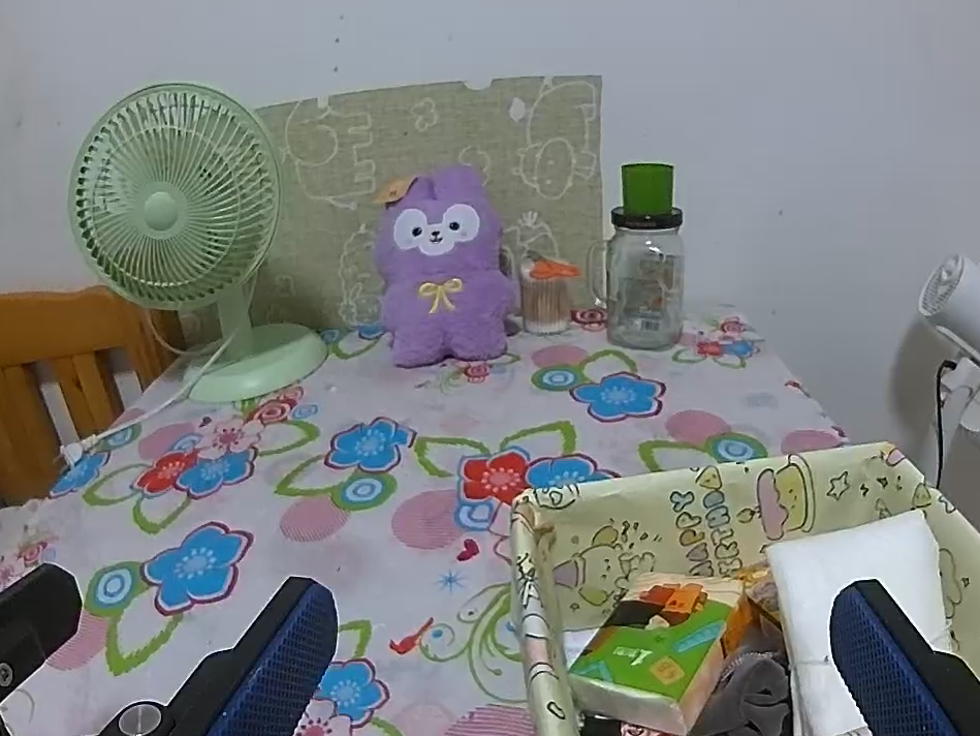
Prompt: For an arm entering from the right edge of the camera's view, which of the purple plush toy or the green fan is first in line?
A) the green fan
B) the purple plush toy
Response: B

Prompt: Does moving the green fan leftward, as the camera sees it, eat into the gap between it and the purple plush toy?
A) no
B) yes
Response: A

